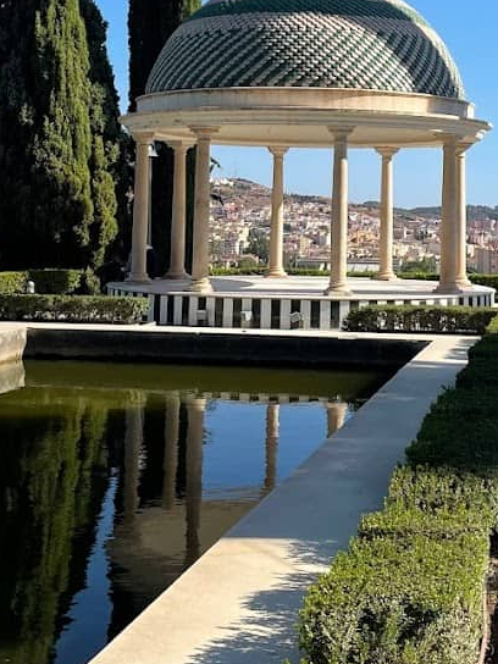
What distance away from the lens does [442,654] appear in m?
4.51

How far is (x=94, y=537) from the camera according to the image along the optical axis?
30.1 feet

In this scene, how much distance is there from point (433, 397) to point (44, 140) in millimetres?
14631

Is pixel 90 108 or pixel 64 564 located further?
pixel 90 108

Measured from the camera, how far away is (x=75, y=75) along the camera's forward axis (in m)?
26.2

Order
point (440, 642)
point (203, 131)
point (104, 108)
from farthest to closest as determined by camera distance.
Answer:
point (104, 108) → point (203, 131) → point (440, 642)

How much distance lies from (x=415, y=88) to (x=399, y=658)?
20.6 meters

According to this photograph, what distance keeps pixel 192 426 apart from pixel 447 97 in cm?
1305

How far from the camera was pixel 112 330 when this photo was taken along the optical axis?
20.0m

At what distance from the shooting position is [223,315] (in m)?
22.3

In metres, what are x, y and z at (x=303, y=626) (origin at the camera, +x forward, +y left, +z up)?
(4.85, -0.21, -1.12)

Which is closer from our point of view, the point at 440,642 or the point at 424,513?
the point at 440,642

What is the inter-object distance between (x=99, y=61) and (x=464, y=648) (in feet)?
82.2

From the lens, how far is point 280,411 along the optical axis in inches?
595

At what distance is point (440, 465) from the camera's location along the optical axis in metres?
7.59

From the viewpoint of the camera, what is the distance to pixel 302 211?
247ft

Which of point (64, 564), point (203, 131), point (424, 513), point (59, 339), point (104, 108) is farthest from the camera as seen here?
point (104, 108)

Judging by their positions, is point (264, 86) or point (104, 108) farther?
point (104, 108)

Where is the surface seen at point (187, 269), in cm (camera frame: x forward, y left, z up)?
(2923, 148, 154)

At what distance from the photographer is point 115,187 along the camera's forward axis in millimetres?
27931

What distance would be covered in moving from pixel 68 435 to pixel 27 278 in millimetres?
11474

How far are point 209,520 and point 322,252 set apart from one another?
130 ft

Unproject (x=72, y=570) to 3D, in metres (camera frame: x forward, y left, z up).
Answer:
(8.33, 1.15, -1.54)
